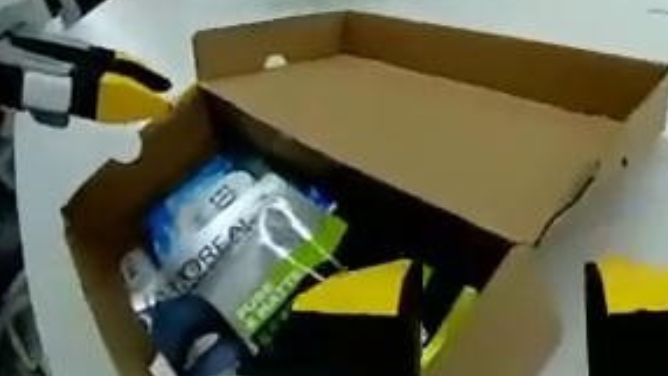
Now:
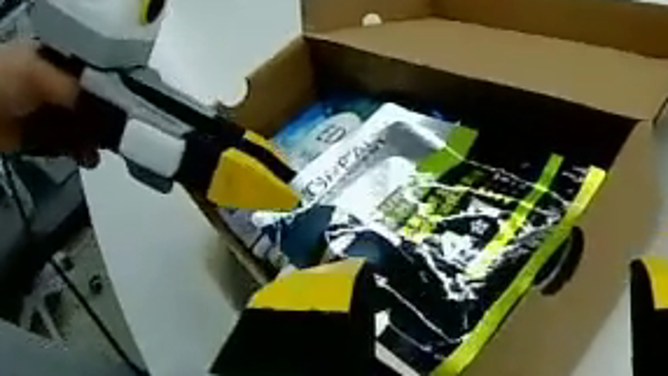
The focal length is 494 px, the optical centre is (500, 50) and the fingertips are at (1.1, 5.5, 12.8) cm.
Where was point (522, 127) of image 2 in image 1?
[398, 220]
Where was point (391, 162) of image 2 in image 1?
[263, 247]
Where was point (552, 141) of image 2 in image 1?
[429, 242]
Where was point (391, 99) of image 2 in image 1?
[276, 166]
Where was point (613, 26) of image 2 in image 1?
[537, 76]
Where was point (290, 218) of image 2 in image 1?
[164, 303]
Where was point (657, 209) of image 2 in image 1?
[557, 328]
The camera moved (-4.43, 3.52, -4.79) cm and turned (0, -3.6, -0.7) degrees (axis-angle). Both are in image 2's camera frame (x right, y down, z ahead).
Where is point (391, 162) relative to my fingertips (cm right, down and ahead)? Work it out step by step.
In image 1: (263, 247)
Lens distortion: too large to triangulate
Depth by eye ≈ 26.0 cm
Right of the camera ≈ -5.9 cm
Down from the camera ≈ 6.1 cm
Offset = (right, down, depth) - fingertips = (-5.9, 6.1, 26.0) - (1.1, 5.5, 12.8) = (-7.0, 0.6, 13.2) cm
Between the fingers? no
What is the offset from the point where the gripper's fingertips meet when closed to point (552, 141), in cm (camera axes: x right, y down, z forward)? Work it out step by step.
In image 1: (429, 242)
Lens distortion: too large to triangulate
Depth by eye ≈ 24.4 cm
Right of the camera = (x - centre x) × depth / focal length = (552 - 500) × 24.4 / 494 = 2.6 cm
Down from the camera = (y - centre y) × depth / focal length = (141 - 50) × 24.4 / 494 = 4.5 cm
Offset = (right, down, depth) - fingertips = (2.6, 4.5, 24.4) - (1.1, 5.5, 12.8) = (1.5, -1.0, 11.6) cm
Between the fingers? no
